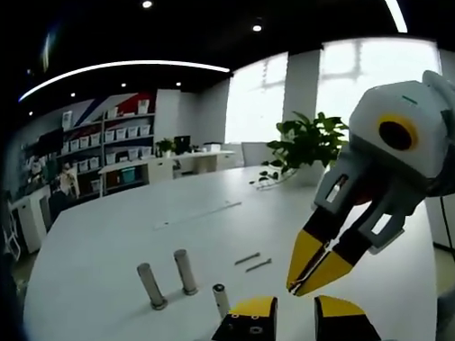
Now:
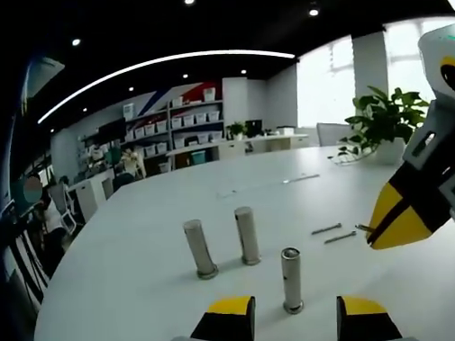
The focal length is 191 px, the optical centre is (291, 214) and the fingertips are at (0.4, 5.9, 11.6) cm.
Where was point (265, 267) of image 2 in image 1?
[202, 296]
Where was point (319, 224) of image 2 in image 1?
[241, 253]
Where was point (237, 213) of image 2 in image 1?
[176, 256]
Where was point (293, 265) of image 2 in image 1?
[221, 297]
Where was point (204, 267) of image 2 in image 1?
[156, 300]
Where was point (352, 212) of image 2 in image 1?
[271, 237]
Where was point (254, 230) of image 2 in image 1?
[190, 267]
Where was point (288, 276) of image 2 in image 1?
[220, 304]
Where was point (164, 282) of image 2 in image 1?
[125, 315]
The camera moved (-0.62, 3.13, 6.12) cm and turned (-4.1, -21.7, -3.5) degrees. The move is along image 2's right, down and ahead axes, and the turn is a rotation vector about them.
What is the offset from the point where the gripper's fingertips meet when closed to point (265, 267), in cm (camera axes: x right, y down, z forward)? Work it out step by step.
Match in image 1: (202, 296)
Lens distortion: too large to triangulate
Depth ≈ 20.8 cm
Right of the camera ≈ -2.9 cm
Down from the camera ≈ 6.0 cm
Offset = (right, down, depth) − fingertips = (-2.9, 6.0, 20.8) − (0.4, 5.9, 11.6) = (-3.3, 0.1, 9.2) cm
Would the fingertips close on that exact spot? no
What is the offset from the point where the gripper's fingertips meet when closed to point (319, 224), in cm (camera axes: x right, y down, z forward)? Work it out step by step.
Match in image 1: (241, 253)
Lens distortion: too large to triangulate
Depth ≈ 29.4 cm
Right of the camera = (x − centre x) × depth ÷ focal length = (319 − 291) × 29.4 ÷ 191 = 4.3 cm
Down from the camera = (y − centre y) × depth ÷ focal length = (224 − 214) × 29.4 ÷ 191 = 1.5 cm
Offset = (right, down, depth) − fingertips = (4.3, 1.5, 29.4) − (0.4, 5.9, 11.6) = (3.9, -4.4, 17.8) cm
Would the fingertips close on that exact spot? no
